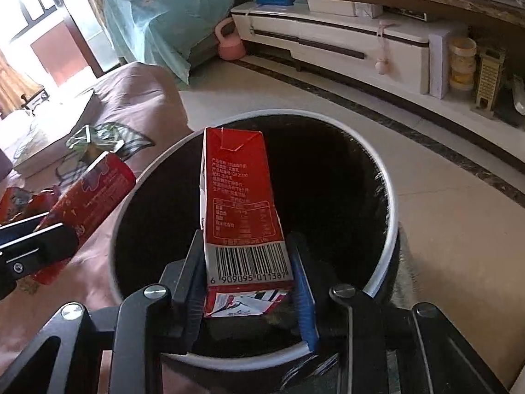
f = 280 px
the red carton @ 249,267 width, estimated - 0.032 metres
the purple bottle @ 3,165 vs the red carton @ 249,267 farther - The purple bottle
